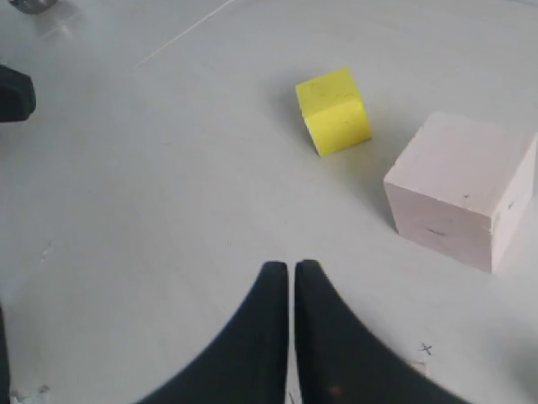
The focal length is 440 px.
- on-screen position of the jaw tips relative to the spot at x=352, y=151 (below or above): Below
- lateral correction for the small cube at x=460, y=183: Right
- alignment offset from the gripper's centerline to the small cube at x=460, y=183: 4.8 in right; 1.7 in down
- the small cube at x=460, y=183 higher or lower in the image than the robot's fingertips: Higher
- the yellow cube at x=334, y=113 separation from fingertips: 13.6 in
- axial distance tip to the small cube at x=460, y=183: 7.3 in
